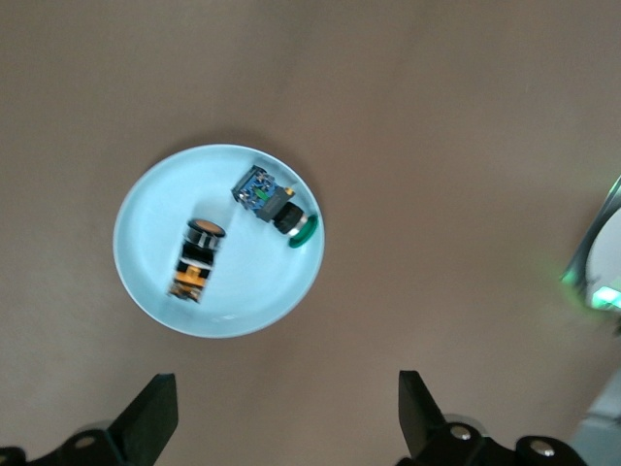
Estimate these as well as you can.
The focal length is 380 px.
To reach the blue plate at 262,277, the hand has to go left.
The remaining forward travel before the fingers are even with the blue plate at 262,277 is 22 centimeters.
